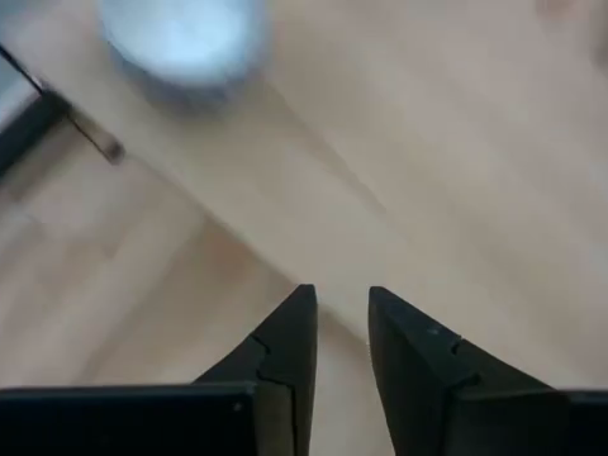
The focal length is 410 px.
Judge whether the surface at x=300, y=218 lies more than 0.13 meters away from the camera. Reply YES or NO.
YES
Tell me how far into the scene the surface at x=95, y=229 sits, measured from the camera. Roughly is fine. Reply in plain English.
From the viewpoint of this photo, the surface at x=95, y=229 is 30 centimeters away.
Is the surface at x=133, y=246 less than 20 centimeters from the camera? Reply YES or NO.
NO
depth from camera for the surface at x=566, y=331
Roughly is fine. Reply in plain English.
The camera is separated from the surface at x=566, y=331 by 18 centimeters.
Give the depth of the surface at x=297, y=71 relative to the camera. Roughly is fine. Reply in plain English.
Relative to the camera, the surface at x=297, y=71 sits at a depth of 19 centimeters.
